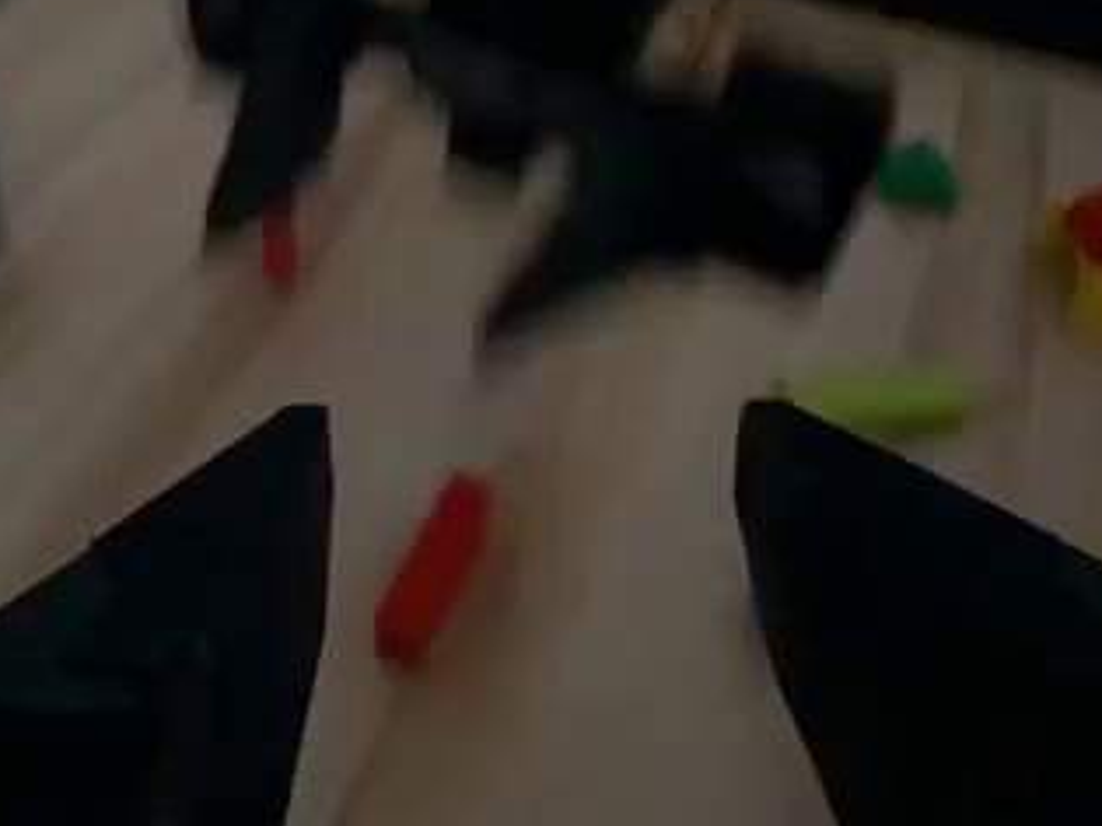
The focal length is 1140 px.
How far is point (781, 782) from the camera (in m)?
0.35
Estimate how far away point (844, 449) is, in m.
0.09
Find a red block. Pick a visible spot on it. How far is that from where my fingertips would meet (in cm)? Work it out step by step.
Where the fingertips would meet: pixel (543, 461), depth ≈ 11.0 cm
Red block: pixel (425, 589), depth ≈ 36.7 cm
Forward = object depth - fingertip depth = 36.7 - 11.0 = 25.7 cm
Right of the fingertips ≈ -1.5 cm
Down from the fingertips ≈ 8.7 cm
Straight-line distance = sqrt(forward^2 + right^2 + down^2) = sqrt(25.7^2 + (-1.5)^2 + 8.7^2) = 27.2 cm
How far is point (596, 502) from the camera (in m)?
0.42
